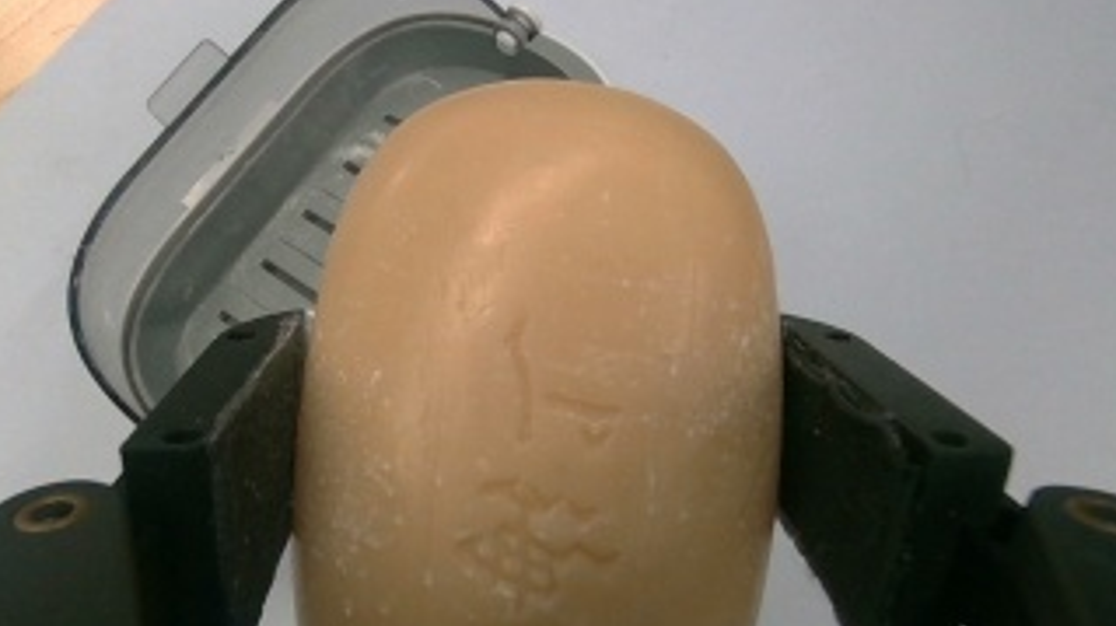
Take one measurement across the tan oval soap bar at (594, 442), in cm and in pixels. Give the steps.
Actual span: about 5.6 cm
Opposite edges: (299, 442), (778, 442)
Apparent span = 778 - 299 = 479 px
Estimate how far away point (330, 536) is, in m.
0.083
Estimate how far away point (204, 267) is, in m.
0.186
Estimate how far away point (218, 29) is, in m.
0.237
